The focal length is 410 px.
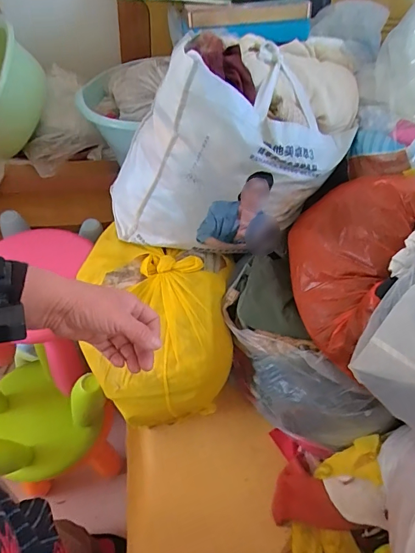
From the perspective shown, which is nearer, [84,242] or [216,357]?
[216,357]

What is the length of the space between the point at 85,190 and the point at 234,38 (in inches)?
26.87

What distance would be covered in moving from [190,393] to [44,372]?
1.808ft

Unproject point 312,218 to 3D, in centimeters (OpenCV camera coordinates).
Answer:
(16.9, -9.3, 66.1)

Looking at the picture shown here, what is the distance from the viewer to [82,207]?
125.1 cm

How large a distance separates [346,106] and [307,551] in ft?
2.38

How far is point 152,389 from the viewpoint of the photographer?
0.65 metres

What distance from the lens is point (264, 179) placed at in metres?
0.61

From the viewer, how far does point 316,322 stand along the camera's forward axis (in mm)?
569

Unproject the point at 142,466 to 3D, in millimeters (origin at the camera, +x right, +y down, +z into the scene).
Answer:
(-115, 336, 727)

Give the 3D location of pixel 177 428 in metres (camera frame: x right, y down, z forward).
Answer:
(-0.056, 0.284, 0.768)

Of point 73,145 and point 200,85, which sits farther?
point 73,145

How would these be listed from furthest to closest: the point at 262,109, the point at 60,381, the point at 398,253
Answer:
the point at 60,381 > the point at 262,109 > the point at 398,253

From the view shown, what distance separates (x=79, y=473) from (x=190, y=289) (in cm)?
80.8

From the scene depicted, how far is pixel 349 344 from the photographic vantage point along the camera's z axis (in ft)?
1.72

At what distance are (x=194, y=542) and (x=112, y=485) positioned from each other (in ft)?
1.92

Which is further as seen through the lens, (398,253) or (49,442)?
(49,442)

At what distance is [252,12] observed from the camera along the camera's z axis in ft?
2.43

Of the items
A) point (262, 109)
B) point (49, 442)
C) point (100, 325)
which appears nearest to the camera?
point (100, 325)

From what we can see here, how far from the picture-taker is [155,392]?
2.146 feet

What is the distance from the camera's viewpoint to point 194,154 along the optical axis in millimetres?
604

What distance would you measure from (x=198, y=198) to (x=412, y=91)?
37.6cm

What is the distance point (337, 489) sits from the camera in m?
0.66
